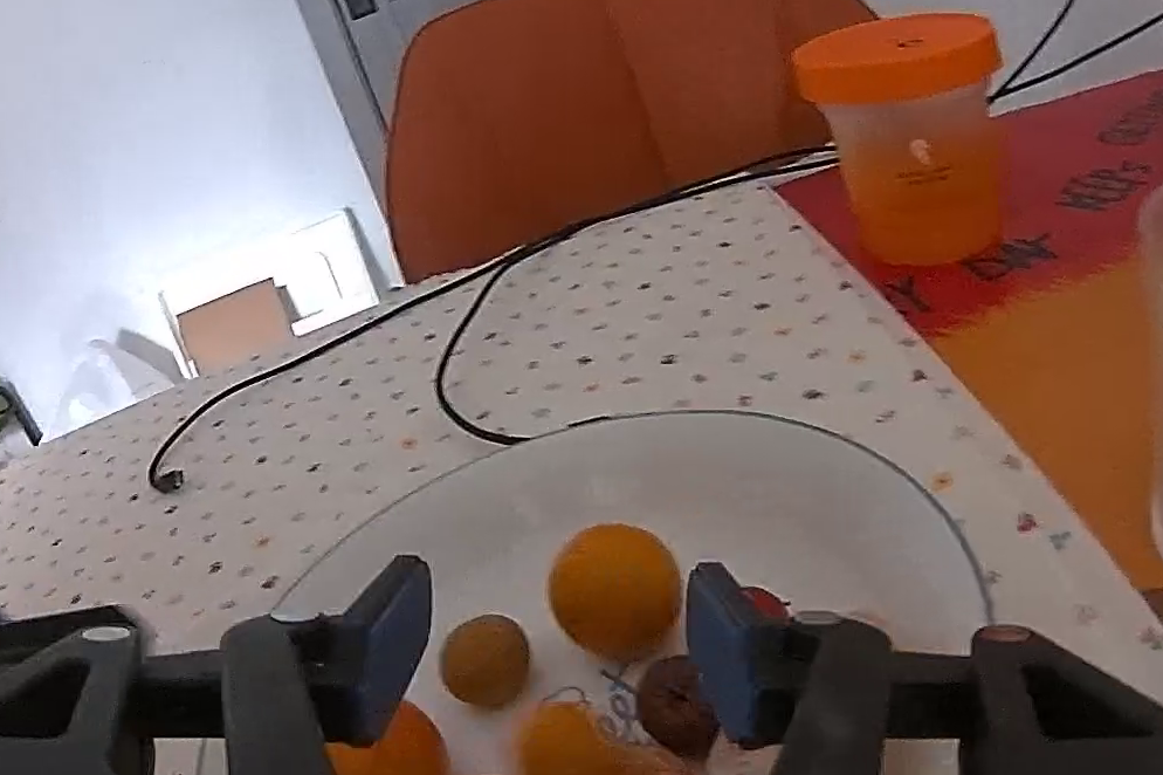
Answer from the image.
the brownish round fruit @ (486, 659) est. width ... 2.6 cm
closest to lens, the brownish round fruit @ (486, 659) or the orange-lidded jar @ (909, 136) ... the brownish round fruit
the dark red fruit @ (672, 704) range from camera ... 19.7 cm
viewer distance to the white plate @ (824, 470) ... 24.0 cm
